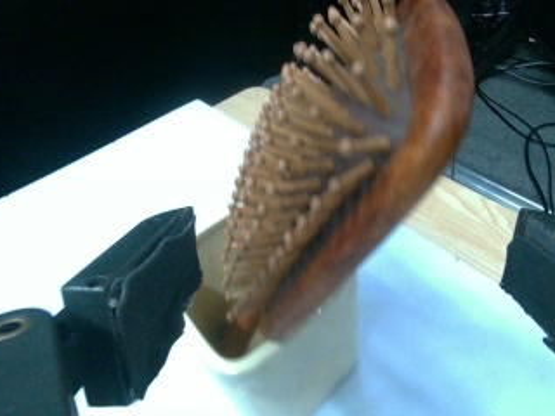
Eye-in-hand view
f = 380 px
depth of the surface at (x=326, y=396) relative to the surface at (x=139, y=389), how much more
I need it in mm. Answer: Something like 165 mm.
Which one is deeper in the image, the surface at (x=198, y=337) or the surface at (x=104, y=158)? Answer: The surface at (x=104, y=158) is deeper.
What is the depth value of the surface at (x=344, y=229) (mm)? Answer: It's about 99 mm away.
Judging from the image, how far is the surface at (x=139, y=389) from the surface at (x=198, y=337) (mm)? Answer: Straight line: 91 mm.
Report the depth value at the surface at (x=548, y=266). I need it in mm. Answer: The camera is 74 mm from the surface at (x=548, y=266).
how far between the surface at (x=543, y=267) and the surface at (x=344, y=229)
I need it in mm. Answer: Around 46 mm, point to point.
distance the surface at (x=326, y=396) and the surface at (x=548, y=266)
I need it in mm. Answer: Somewhere around 195 mm.
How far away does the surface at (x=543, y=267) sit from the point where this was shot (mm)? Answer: About 76 mm.
